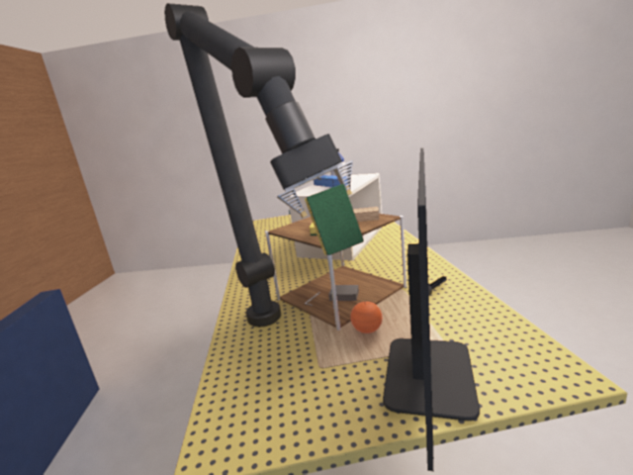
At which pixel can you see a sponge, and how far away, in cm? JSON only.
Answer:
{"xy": [334, 220], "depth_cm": 60.5}

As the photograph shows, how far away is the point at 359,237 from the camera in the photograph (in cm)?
61.2

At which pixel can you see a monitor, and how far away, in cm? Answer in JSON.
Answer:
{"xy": [445, 353], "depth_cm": 75.4}

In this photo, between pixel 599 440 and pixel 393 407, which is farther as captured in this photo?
pixel 599 440

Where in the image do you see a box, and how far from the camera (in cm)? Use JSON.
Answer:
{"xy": [345, 293], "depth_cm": 103.2}

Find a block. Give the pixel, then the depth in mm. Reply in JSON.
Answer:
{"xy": [367, 214], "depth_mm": 1010}

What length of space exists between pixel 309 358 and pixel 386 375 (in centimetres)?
19.1

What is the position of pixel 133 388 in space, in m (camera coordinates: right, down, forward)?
(-1.174, 0.965, 2.212)

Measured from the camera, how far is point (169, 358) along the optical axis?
246.7cm

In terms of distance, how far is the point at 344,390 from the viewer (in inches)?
27.79

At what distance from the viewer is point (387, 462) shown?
4.992ft

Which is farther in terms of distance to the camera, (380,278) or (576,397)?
(380,278)

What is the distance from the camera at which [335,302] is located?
0.883 m

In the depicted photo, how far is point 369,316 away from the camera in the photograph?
0.843m

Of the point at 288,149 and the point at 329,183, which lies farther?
the point at 329,183

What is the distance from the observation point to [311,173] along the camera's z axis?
59.3 centimetres

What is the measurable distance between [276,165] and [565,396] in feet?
2.164

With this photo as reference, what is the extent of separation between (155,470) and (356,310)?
4.829 ft

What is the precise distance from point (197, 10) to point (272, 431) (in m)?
0.954

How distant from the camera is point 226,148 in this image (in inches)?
35.11

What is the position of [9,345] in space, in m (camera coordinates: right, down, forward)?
(-1.429, 0.504, 1.608)
